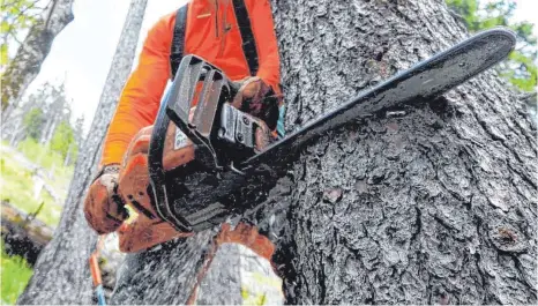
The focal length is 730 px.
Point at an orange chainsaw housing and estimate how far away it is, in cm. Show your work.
Pixel: (139, 189)
Edges: (136, 251), (171, 122)
Apparent span = √((171 - 136)² + (251 - 122)²) = 134 px
Physical span ≈ 26.0 cm
Depth = focal length × physical span / apparent span = 730 × 26.0 / 134 = 141.6 cm
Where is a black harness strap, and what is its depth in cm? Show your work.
Pixel: (178, 39)
Edges: (172, 79), (186, 4)
Apparent span = √((186 - 172)² + (79 - 4)²) = 76 px
Physical span ≈ 18.4 cm
Depth = focal length × physical span / apparent span = 730 × 18.4 / 76 = 176.7 cm
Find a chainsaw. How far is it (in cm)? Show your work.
Pixel: (229, 153)
Edges: (118, 191), (513, 35)
Apparent span = √((513 - 118)² + (191 - 35)²) = 425 px
Physical span ≈ 72.9 cm
Depth = focal length × physical span / apparent span = 730 × 72.9 / 425 = 125.2 cm
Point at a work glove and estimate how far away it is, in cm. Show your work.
Pixel: (105, 202)
Edges: (104, 233), (106, 165)
Apparent span = √((106 - 104)² + (233 - 165)²) = 68 px
Physical span ≈ 14.3 cm
Depth = focal length × physical span / apparent span = 730 × 14.3 / 68 = 153.5 cm
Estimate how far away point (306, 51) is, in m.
1.167
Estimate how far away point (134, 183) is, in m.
1.394
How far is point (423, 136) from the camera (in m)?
1.018
